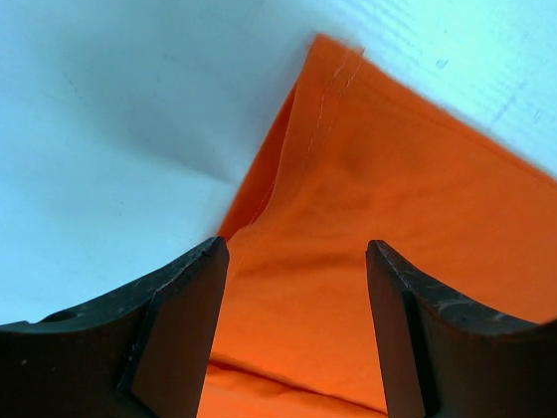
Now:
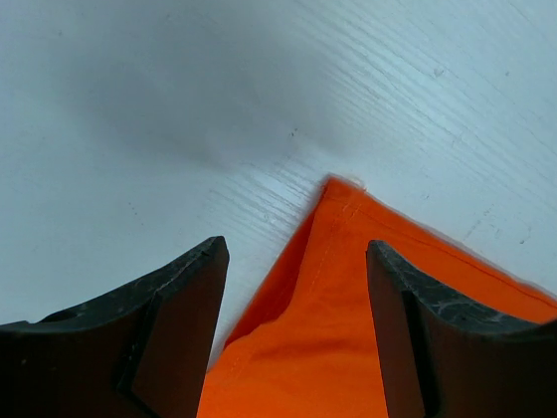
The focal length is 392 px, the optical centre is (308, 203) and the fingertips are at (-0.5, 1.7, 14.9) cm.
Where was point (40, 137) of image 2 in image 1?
out of view
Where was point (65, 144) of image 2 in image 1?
out of view
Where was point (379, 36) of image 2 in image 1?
out of view
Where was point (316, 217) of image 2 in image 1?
[301, 90]
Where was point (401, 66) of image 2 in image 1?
out of view
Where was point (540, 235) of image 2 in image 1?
out of view
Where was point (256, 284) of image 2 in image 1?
[235, 184]
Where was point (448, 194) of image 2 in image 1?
[473, 58]
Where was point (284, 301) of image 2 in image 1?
[270, 204]
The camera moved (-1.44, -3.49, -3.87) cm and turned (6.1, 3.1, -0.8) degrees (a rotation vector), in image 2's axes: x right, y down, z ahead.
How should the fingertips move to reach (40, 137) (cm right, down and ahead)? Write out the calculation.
Same point in image 1: out of view, so can't triangulate
Depth by eye ~ 16.9 cm
Right of the camera ~ -11.7 cm
Down from the camera ~ -2.9 cm
Offset = (right, down, depth) - fingertips = (-11.7, -2.9, 16.9) - (-0.5, 1.7, 14.9) = (-11.2, -4.6, 2.0) cm
Would the fingertips close on that exact spot? no
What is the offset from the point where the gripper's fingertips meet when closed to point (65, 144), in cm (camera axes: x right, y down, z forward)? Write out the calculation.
Same point in image 1: out of view, so can't triangulate
Depth by eye ~ 17.2 cm
Right of the camera = (x - centre x) * depth / focal length = (65 - 308) * 17.2 / 392 = -10.7 cm
Down from the camera = (y - centre y) * depth / focal length = (144 - 203) * 17.2 / 392 = -2.6 cm
Offset = (right, down, depth) - fingertips = (-10.7, -2.6, 17.2) - (-0.5, 1.7, 14.9) = (-10.2, -4.3, 2.3) cm
Would the fingertips close on that exact spot? no
